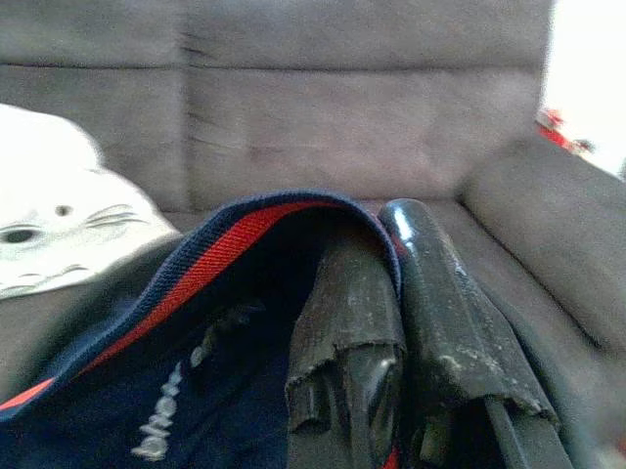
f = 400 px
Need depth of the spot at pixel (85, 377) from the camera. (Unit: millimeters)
108 millimeters.
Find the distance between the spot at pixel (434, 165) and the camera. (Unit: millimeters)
947 millimeters.
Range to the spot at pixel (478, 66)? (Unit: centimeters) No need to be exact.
93 centimeters.
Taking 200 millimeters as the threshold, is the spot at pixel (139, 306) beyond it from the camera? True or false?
False.
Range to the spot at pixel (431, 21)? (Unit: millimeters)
887 millimeters.
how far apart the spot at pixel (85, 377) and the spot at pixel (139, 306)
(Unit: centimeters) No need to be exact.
4 centimeters.
